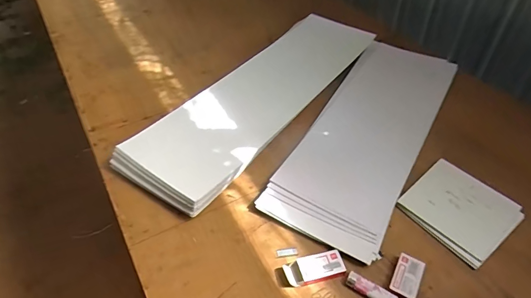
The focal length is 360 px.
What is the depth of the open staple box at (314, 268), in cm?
55.3
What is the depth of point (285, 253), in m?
0.578
